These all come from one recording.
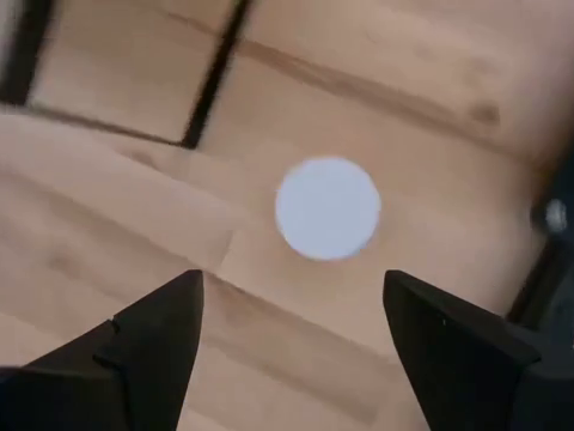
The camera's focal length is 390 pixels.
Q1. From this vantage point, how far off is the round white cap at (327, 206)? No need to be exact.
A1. 17 centimeters.

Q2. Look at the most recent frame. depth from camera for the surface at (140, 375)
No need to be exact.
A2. 6 centimeters.

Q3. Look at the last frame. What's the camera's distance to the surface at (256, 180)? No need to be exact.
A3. 24 centimeters.

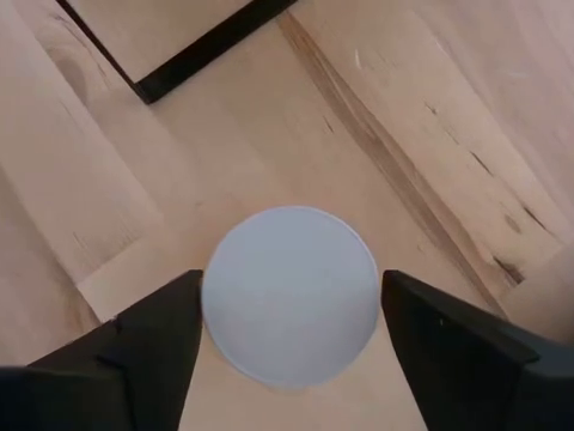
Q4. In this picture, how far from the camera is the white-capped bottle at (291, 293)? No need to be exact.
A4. 10 centimeters.

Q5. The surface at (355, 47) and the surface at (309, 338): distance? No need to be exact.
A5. 13 centimeters.

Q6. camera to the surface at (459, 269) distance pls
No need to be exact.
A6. 17 centimeters.

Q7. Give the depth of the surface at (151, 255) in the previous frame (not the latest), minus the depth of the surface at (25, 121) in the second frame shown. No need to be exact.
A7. 9 centimeters.

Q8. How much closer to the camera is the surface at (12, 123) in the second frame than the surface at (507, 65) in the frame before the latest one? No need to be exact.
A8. 7 centimeters.

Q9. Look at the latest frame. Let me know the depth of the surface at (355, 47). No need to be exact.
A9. 17 centimeters.

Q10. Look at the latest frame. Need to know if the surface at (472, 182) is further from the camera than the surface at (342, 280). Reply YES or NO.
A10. YES.

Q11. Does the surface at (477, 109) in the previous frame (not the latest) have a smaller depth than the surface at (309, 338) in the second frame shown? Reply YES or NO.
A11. NO.

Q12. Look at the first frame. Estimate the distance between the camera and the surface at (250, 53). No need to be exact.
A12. 23 centimeters.

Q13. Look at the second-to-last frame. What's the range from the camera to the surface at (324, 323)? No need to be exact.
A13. 24 centimeters.

